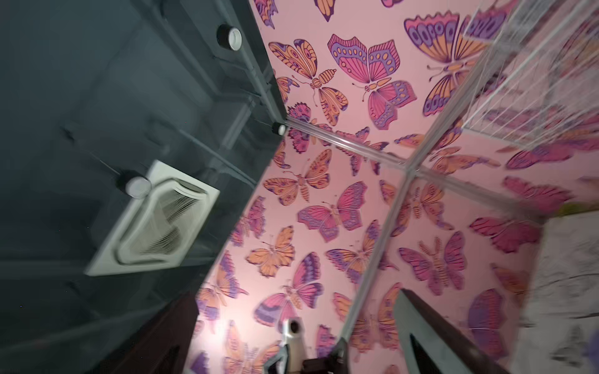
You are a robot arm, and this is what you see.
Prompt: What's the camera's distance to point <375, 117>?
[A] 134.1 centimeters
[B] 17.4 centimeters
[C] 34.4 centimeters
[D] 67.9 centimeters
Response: [D] 67.9 centimeters

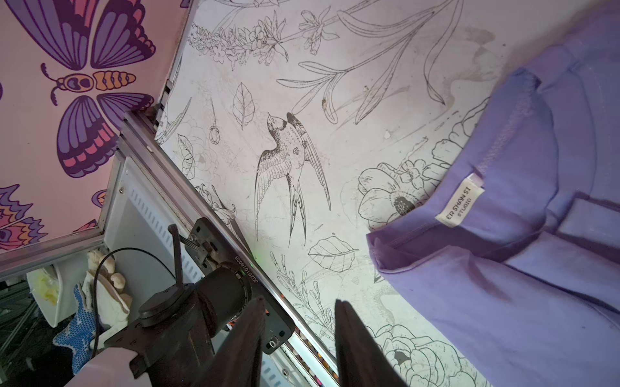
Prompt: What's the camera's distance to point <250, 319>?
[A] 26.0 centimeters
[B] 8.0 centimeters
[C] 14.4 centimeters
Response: [B] 8.0 centimeters

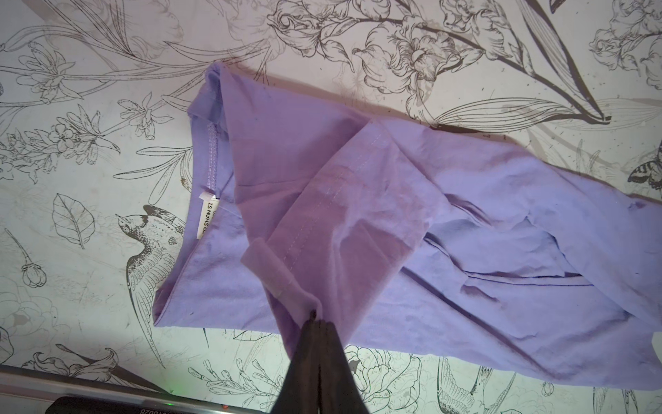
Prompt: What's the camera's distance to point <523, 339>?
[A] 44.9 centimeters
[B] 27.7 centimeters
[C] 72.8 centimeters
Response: [B] 27.7 centimeters

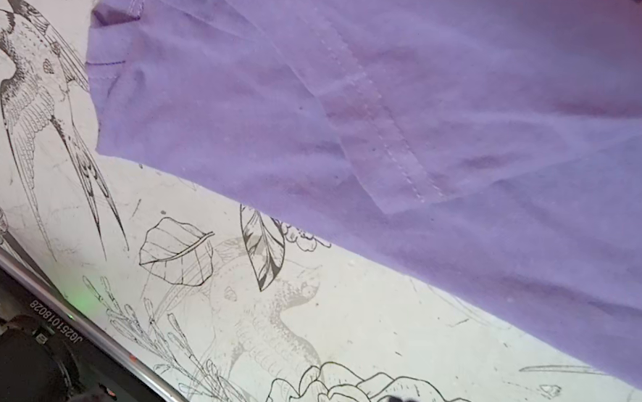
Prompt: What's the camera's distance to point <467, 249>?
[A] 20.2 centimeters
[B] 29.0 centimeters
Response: [A] 20.2 centimeters

